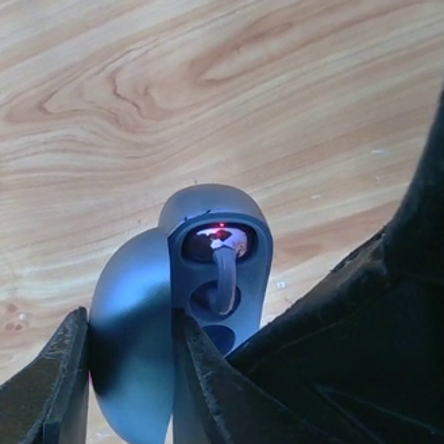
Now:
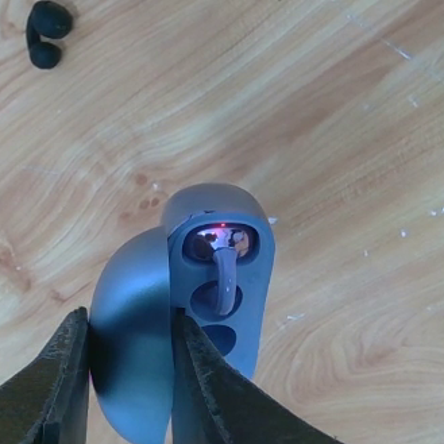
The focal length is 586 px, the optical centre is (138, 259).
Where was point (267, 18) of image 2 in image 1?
[128, 230]
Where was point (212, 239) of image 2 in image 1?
moved
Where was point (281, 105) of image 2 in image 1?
hidden
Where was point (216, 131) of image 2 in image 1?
[75, 292]
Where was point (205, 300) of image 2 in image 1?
moved
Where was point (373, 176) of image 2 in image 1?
hidden
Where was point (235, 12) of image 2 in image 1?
[107, 218]
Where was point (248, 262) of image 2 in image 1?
moved
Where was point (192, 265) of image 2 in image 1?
moved
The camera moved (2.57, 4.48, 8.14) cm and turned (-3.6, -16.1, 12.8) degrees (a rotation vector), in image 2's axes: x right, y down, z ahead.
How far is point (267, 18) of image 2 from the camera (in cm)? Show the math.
In image 1: (128, 230)
Lens distortion: small
Corrected for the turn = (128, 230) rotated by (3.6, 16.1, -12.8) degrees = (285, 176)
Shift in y = 176 - 18 = 158 px
Pixels from centre = 176 - 259 = -83 px
Depth = (focal length · move down - pixels from centre · move ahead) / shift = (586 · 4.48 - (-83) · 8.14) / 158 = (2625.28 - (-675.62)) / 158 = 3300.9 / 158 = 20.9 cm
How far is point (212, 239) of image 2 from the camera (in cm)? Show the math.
In image 1: it moved, so can't triangulate
Estimated depth ≈ 13.7 cm
